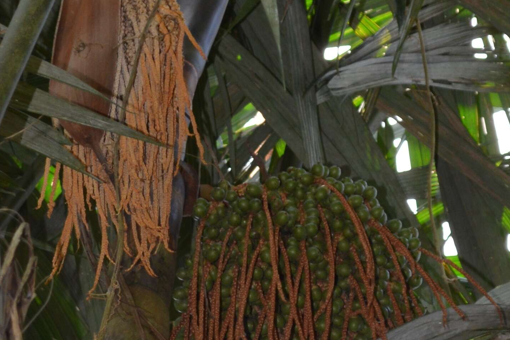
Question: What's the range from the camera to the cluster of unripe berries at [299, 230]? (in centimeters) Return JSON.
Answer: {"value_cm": 335.4}

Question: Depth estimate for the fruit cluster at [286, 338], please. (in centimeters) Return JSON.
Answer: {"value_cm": 328.6}

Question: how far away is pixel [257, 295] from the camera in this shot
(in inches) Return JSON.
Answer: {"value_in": 131.4}

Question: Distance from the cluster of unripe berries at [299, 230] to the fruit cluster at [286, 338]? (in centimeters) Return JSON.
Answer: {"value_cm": 14.3}

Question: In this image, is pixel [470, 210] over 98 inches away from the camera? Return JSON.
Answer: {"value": true}

